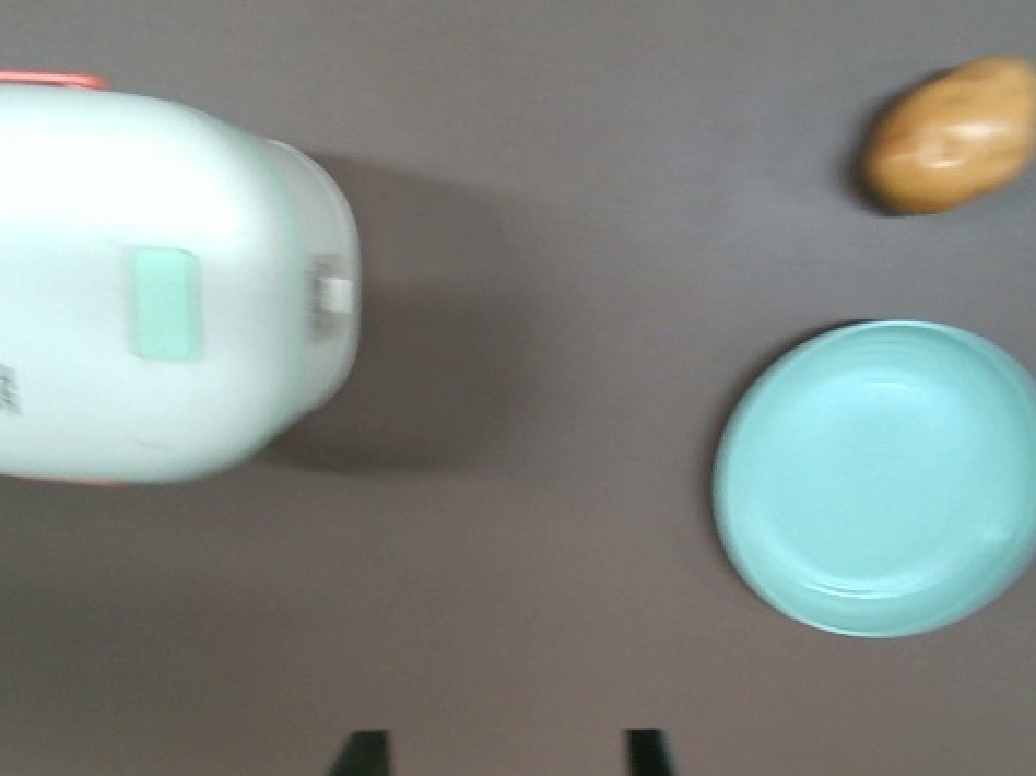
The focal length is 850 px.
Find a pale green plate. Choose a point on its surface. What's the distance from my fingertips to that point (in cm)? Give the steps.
Where the fingertips would meet: at (514, 750), depth ≈ 15.5 cm
Pale green plate: at (886, 477), depth ≈ 51.9 cm
Forward = object depth − fingertip depth = 51.9 − 15.5 = 36.4 cm
Right of the fingertips ≈ 20.7 cm
Down from the fingertips ≈ -4.3 cm
Distance = √(forward² + right² + down²) = √(36.4² + 20.7² + (-4.3)²) = 42.1 cm
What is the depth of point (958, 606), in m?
0.526
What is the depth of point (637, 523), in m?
0.539
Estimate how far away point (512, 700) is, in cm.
57.2
